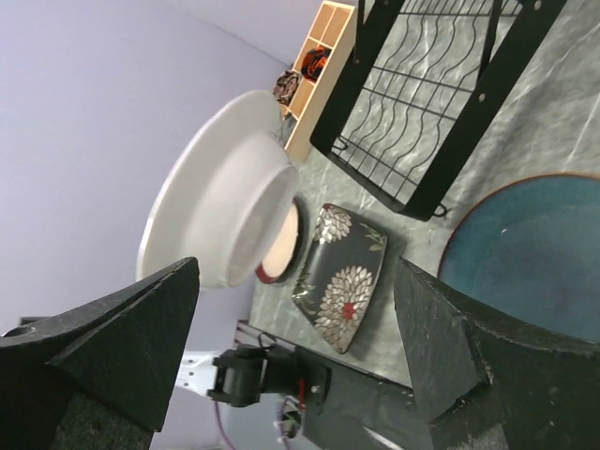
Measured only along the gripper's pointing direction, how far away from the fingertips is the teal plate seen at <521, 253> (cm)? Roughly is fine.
13 cm

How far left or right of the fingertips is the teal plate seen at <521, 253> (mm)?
215 mm right

